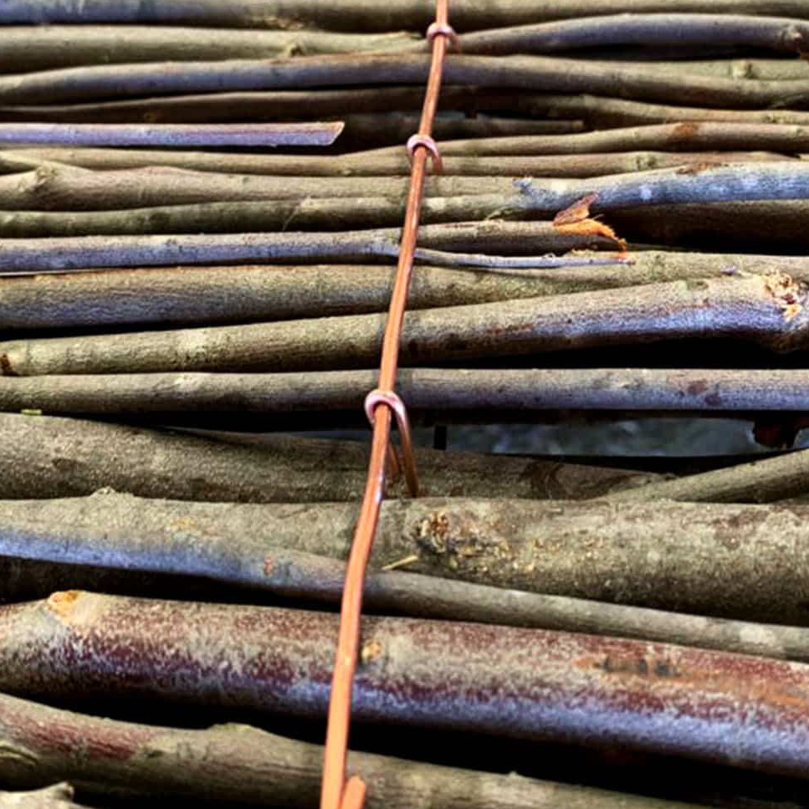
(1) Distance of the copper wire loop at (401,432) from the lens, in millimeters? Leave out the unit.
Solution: 439
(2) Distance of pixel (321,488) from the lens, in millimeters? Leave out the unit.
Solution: 470
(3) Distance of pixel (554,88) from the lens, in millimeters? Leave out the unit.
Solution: 579
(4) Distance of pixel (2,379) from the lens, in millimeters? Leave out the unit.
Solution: 500
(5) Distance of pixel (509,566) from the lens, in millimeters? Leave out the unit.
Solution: 439
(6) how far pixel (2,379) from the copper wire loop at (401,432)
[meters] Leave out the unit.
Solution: 0.125
